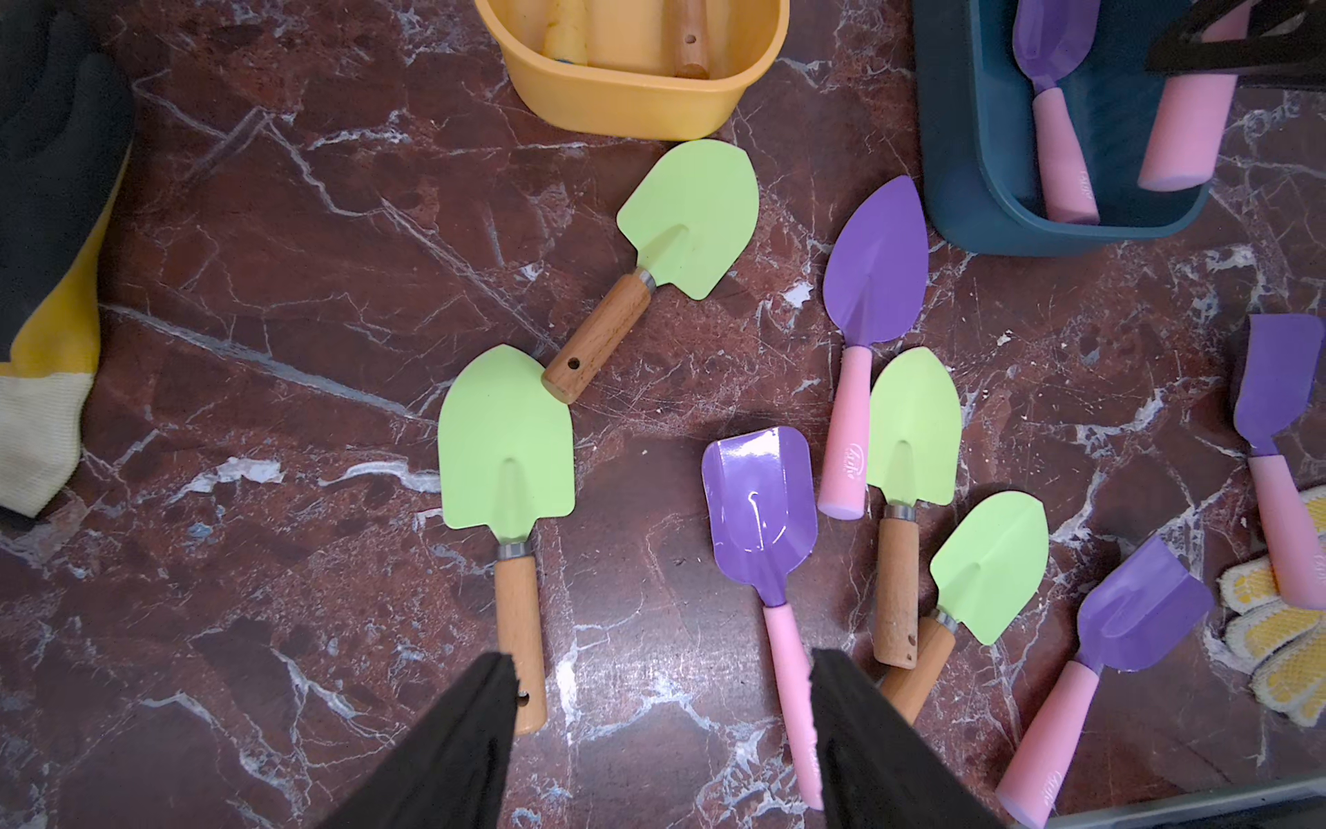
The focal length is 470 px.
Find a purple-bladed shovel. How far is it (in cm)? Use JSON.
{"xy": [877, 274], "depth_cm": 31.3}
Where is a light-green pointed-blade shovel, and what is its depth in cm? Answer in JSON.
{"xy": [504, 427], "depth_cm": 27.0}
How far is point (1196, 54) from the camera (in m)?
0.22
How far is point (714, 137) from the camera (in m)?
0.31
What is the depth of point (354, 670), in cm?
25.4
